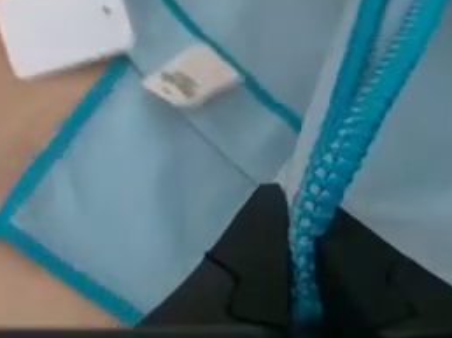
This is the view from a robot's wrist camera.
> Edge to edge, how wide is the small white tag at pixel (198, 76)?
approx. 3.0 centimeters
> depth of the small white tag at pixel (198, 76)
approx. 24.0 centimeters
